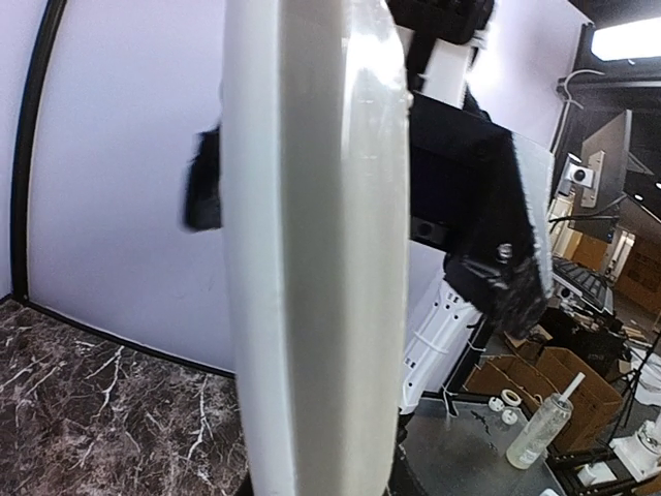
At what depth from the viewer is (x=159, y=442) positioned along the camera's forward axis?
42.6 cm

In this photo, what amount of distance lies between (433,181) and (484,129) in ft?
0.107

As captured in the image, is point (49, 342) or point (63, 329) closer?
point (49, 342)

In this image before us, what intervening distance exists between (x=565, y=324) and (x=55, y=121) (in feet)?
12.605

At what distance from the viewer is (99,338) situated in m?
0.573

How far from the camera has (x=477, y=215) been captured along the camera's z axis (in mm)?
129

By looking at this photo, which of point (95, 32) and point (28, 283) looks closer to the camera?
point (95, 32)

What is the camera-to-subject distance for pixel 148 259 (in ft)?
2.014

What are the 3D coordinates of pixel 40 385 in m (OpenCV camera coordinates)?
(-0.445, 0.215, 0.408)

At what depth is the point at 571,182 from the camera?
58.1 centimetres

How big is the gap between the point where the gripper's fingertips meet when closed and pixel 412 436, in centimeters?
60.1

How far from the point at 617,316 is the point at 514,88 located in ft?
14.340

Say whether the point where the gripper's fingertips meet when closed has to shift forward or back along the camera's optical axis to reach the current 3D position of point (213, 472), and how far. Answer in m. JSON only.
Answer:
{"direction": "back", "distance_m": 0.021}

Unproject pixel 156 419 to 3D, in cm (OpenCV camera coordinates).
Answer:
(-25.5, 26.1, 46.4)

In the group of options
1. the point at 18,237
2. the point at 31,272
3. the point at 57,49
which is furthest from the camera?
the point at 31,272

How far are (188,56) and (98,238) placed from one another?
377 mm

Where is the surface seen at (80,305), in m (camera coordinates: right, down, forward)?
(-0.524, 0.120, 0.638)

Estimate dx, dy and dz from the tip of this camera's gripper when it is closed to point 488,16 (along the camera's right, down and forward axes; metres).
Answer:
(0.061, -0.143, 0.012)

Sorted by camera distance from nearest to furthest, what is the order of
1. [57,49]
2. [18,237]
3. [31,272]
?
[57,49] < [18,237] < [31,272]

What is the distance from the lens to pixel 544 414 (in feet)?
1.757

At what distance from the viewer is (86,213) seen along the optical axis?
575mm

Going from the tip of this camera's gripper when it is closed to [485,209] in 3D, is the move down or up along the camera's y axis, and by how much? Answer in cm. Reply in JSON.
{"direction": "up", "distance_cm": 6.9}

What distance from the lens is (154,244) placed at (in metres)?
0.605

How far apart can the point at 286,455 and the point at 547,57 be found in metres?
0.762

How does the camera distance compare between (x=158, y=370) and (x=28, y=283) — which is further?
(x=28, y=283)

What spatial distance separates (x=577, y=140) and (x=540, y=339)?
115.00 inches

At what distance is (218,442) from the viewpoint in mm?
78
